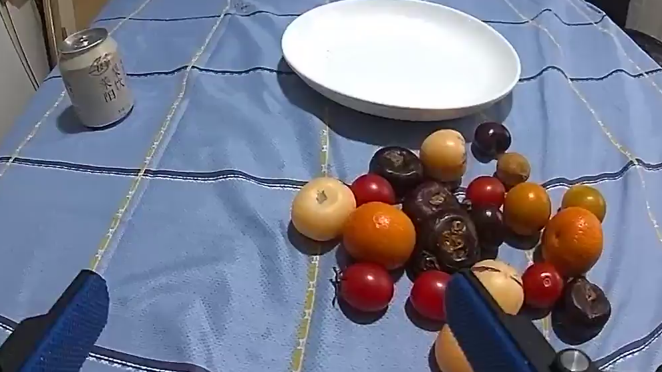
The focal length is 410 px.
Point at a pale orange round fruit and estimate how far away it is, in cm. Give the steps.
Location: (379, 234)
Edge pixels: (372, 261), (388, 204)
Apparent size = sqrt((388 - 372)**2 + (261 - 204)**2) = 59 px
Real size ~ 3.5 cm
Depth = focal length * real size / apparent size = 410 * 3.5 / 59 = 24.3 cm
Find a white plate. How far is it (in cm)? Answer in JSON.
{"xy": [405, 59], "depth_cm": 43.9}
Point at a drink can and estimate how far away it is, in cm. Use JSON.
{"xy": [89, 62], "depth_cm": 35.5}
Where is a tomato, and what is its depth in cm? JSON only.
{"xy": [365, 282], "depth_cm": 22.4}
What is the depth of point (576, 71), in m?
0.414
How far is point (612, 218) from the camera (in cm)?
25.2
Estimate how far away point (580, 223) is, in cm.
21.1
